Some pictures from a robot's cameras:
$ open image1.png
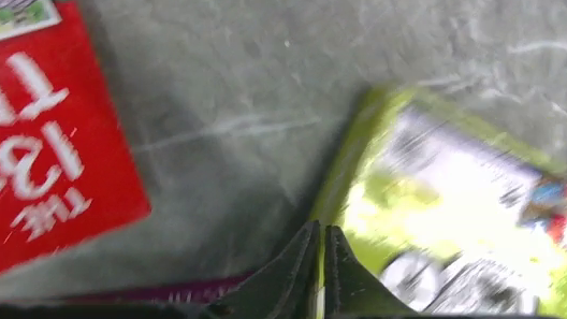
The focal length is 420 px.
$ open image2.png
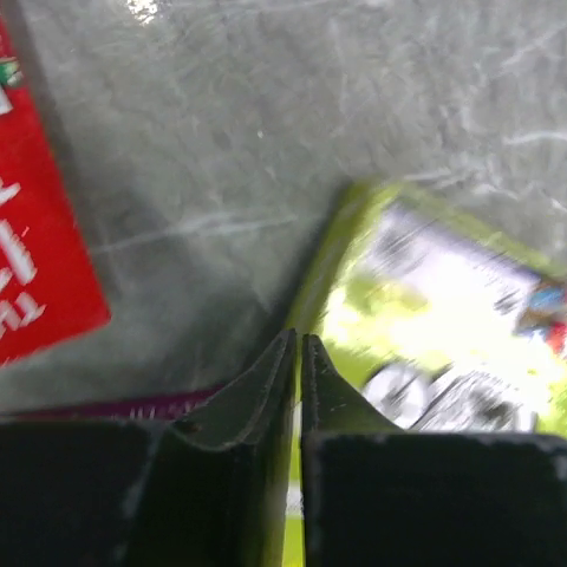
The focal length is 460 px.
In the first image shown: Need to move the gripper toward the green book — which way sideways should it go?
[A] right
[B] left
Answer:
A
